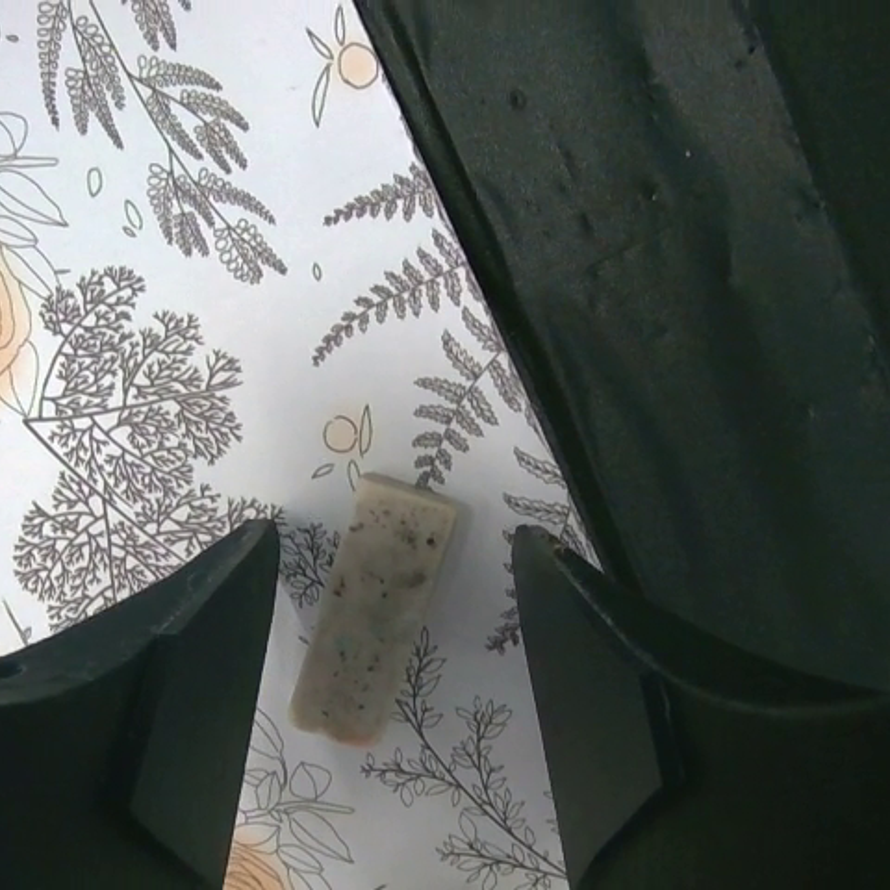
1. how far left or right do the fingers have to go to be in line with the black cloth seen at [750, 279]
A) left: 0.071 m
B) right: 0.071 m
B
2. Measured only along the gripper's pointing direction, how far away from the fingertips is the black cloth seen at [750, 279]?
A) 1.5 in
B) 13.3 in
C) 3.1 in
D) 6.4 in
A
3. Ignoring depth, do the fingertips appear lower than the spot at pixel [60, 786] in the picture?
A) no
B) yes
A
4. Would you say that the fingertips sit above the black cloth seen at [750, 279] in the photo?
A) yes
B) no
B
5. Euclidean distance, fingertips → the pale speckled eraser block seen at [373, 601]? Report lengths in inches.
0.5 in
